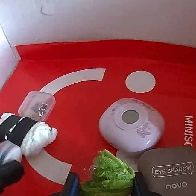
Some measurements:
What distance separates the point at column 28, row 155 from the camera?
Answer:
14.5 centimeters
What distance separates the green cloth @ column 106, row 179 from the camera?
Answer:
10.0 centimeters
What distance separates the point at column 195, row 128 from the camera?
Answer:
14.8 centimeters
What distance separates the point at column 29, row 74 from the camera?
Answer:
23.8 centimeters
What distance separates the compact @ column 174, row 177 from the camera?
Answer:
10.5 centimeters
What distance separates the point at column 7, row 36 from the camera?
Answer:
23.4 centimeters
